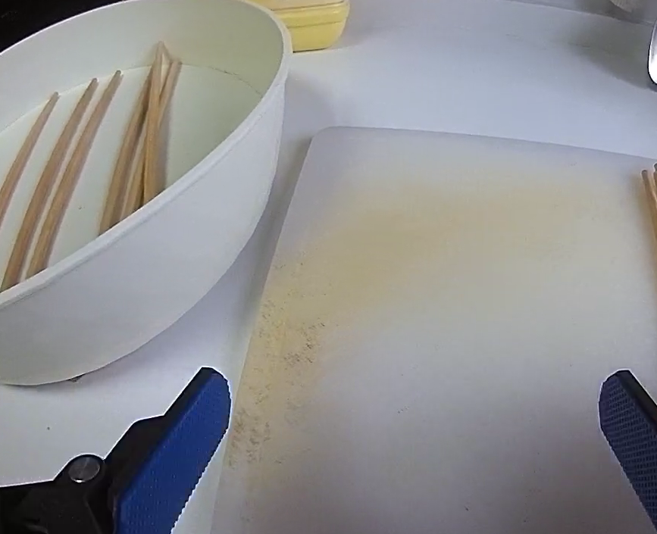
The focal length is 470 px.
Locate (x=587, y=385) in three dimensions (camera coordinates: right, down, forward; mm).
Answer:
(101, 49, 160)

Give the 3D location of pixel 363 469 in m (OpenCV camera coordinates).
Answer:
(0.010, 0.071, 0.153)

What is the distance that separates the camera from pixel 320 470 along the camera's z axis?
0.506 feet

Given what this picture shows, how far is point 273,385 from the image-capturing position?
17.6 centimetres

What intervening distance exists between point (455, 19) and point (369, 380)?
369 millimetres

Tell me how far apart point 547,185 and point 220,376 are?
205 millimetres

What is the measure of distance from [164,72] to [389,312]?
257 millimetres

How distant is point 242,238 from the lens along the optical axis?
211mm

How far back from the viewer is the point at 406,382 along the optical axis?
172mm

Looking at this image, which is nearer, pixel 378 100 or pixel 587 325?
pixel 587 325

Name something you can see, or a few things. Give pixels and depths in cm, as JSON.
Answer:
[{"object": "white cutting board", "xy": [454, 381], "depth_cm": 16.9}, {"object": "white bowl", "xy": [127, 297], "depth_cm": 16.0}]

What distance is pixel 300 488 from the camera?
0.495 ft

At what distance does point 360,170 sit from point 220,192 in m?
0.103

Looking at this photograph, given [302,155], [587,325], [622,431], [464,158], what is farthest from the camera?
[302,155]

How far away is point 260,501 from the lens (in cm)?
14.9

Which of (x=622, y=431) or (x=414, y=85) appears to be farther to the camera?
(x=414, y=85)

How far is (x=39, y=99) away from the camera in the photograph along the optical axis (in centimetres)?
31.4

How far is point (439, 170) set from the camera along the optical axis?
0.245 m
